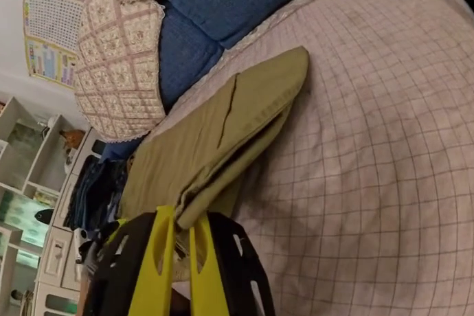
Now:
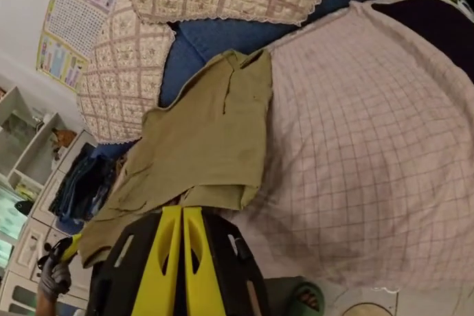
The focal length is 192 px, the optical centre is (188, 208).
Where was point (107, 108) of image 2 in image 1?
[107, 105]
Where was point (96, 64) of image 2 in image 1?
[83, 60]
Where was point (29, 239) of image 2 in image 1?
[54, 248]
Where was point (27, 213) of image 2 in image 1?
[48, 222]
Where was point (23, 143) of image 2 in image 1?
[34, 149]
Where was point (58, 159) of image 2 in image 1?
[70, 163]
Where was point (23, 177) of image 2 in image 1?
[38, 187]
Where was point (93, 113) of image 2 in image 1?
[93, 111]
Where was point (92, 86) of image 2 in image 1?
[86, 84]
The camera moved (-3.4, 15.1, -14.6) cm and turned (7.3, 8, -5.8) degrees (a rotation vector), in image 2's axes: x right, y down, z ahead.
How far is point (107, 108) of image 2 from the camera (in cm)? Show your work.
Match in image 1: (107, 105)
Lens distortion: too large to triangulate
Estimated depth ≈ 132.4 cm
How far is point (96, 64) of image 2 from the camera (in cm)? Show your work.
Match in image 1: (83, 60)
Lens distortion: too large to triangulate
Estimated depth ≈ 108.0 cm
